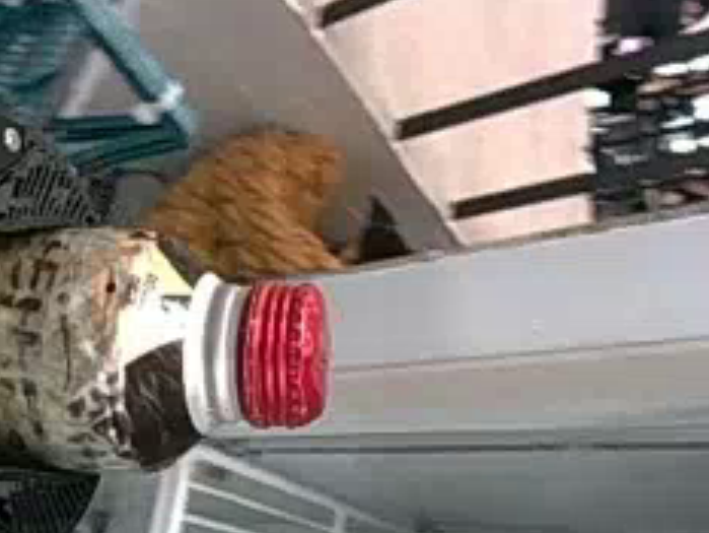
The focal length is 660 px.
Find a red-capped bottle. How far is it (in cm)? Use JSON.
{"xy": [53, 351], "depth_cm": 14.1}
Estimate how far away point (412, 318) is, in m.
0.24
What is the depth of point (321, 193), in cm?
123.3
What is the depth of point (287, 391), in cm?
14.8
